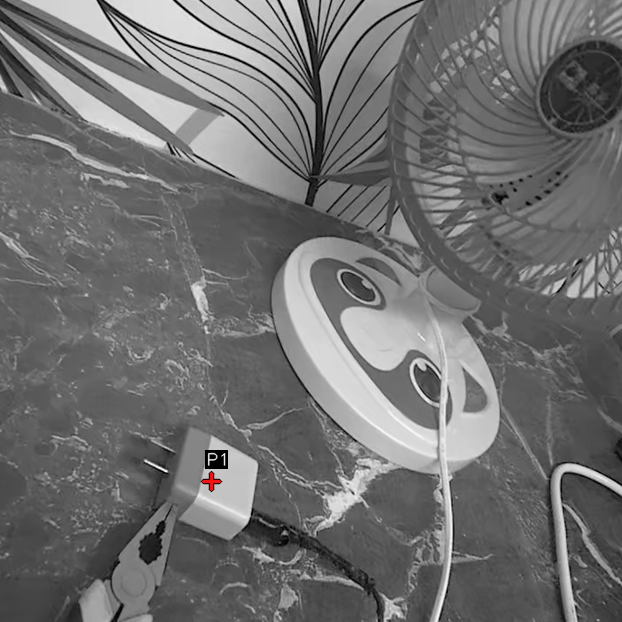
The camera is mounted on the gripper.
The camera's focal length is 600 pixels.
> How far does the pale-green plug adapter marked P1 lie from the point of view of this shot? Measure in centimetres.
From the lens, the pale-green plug adapter marked P1 is about 30.9 cm away.
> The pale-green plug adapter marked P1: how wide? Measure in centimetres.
Side to side, the width of the pale-green plug adapter marked P1 is about 4.6 cm.
